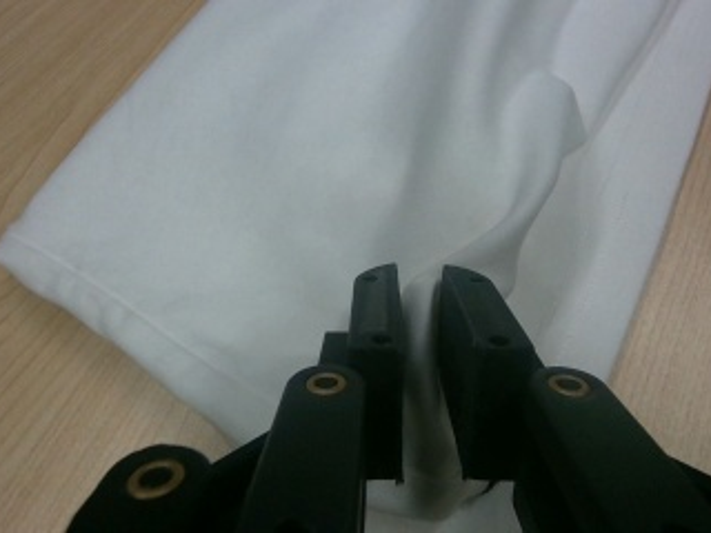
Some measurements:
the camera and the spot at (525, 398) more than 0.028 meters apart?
yes

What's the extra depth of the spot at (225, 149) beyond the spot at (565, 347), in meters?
about 0.040 meters

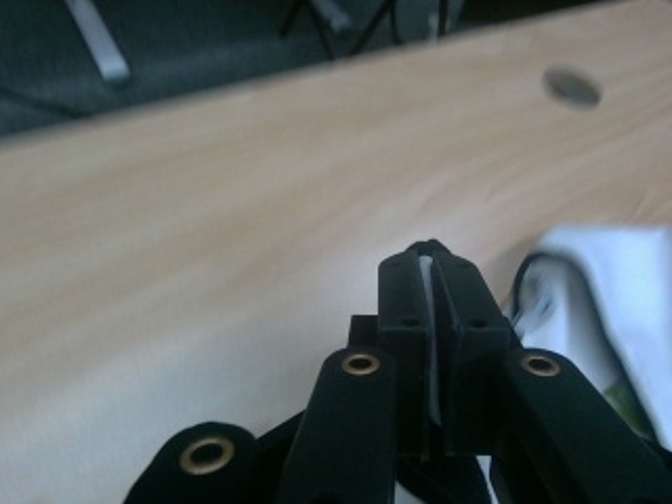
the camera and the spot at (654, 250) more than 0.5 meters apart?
no

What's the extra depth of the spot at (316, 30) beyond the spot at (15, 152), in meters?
about 1.328 meters

